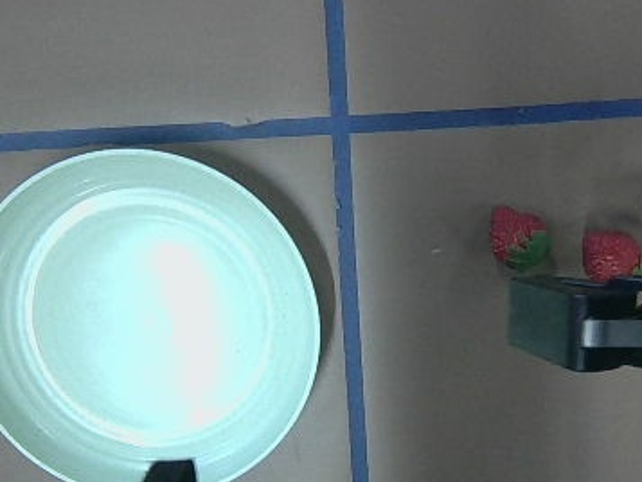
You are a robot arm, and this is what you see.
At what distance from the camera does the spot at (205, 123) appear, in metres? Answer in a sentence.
From the lens, the spot at (205, 123) is about 0.472 metres away.
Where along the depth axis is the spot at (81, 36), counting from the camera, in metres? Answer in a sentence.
The depth of the spot at (81, 36) is 0.469 metres.
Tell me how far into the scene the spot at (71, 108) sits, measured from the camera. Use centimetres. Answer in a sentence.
Along the camera's viewing axis, the spot at (71, 108) is 47.6 centimetres out.
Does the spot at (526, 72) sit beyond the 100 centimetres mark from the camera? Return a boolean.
false
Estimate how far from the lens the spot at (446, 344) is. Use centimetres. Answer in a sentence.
Relative to the camera, the spot at (446, 344) sits at a depth of 48.6 centimetres.
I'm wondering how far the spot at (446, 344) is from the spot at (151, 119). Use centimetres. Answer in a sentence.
Going straight from the spot at (151, 119) to the spot at (446, 344) covers 20.9 centimetres.
